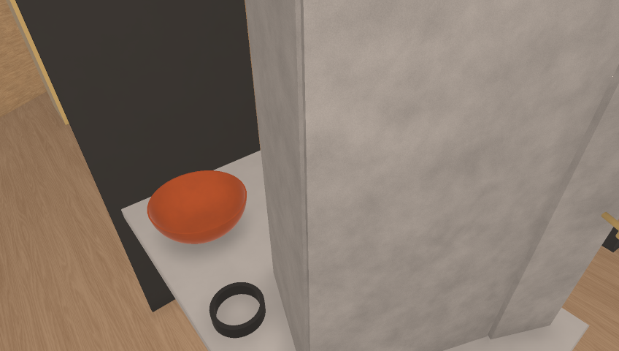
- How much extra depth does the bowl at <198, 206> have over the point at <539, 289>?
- ~31.5 cm
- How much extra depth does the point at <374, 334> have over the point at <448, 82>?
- ~20.0 cm
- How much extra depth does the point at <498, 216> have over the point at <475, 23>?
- ~15.1 cm
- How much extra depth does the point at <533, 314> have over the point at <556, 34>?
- ~28.2 cm
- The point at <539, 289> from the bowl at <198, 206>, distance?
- ~66.5 cm
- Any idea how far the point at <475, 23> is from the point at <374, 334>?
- ~39.0 cm
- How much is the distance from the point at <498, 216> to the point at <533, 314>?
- ~26.5 cm
